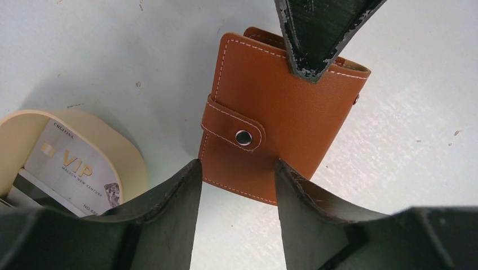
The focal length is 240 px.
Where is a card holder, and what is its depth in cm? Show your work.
Location: (274, 116)
Opposite edges: (208, 97), (332, 140)
Size in pixels = sqrt((332 - 208)^2 + (140 - 97)^2) = 131 px
Real size ≈ 7.3 cm
Distance from the camera = focal length * real size / size in pixels = 240 * 7.3 / 131 = 13.4 cm
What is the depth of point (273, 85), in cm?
12.1
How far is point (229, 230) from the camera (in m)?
0.20
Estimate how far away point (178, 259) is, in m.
0.09
